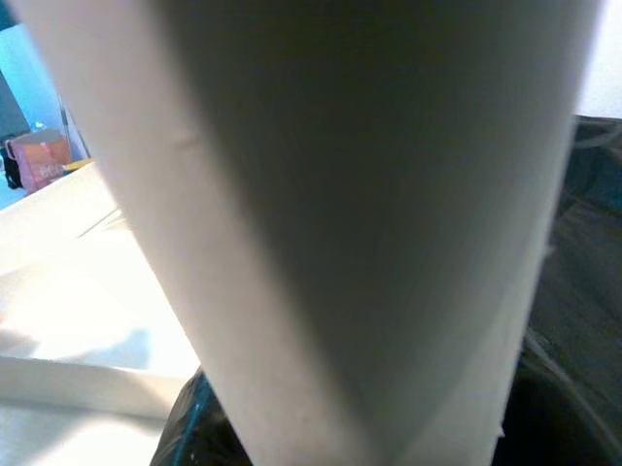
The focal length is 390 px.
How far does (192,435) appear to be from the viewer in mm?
63

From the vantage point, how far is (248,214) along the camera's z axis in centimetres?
4.8

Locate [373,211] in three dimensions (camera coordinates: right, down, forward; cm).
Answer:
(0.7, -0.2, 4.7)

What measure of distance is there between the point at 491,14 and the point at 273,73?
2.6 cm

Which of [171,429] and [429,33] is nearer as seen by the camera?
[429,33]

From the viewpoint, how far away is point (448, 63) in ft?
0.146

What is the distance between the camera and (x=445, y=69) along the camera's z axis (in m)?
0.044

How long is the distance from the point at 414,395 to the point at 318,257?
29 mm

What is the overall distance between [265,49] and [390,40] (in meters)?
0.013

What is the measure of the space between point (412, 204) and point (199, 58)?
30 mm

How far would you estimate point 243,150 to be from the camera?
0.148 feet

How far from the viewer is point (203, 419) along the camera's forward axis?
0.065 metres

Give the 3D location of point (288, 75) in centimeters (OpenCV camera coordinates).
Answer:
(-0.3, -1.6, 4.2)

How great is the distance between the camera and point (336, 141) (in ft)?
0.143

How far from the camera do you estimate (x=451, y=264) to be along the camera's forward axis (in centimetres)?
5.3

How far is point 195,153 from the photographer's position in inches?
1.88

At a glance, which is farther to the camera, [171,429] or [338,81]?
[171,429]

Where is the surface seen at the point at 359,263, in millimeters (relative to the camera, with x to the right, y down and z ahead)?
(6, 5, 50)
